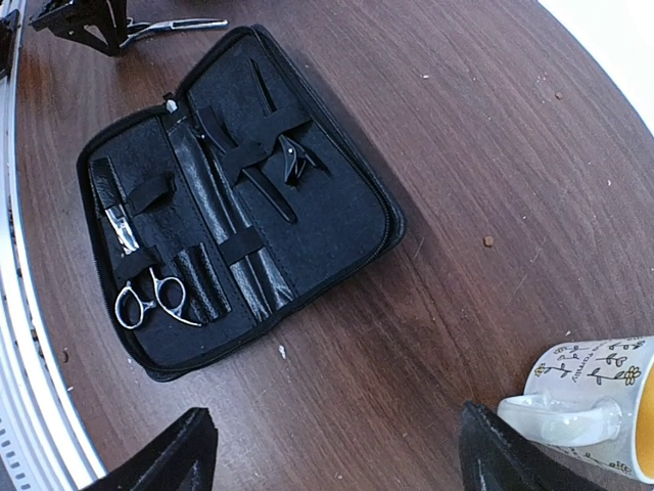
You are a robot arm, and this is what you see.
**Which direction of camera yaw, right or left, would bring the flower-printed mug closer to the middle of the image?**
right

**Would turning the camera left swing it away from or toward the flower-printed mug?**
away from

